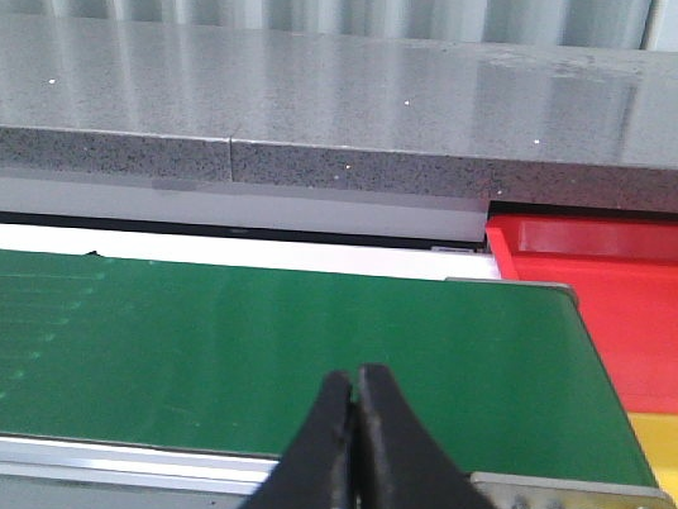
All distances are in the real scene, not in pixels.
dist the point at column 124, row 175 to the point at column 96, row 132? Reply in plain English.
Estimated: 1.6in.
I'd like the distance from the camera to the point at column 49, row 152. Reply in plain English.
The depth is 21.0in.
Need depth of the point at column 394, row 169 from the camera. Reply in plain English.
The point at column 394, row 169 sits about 20.3in away.
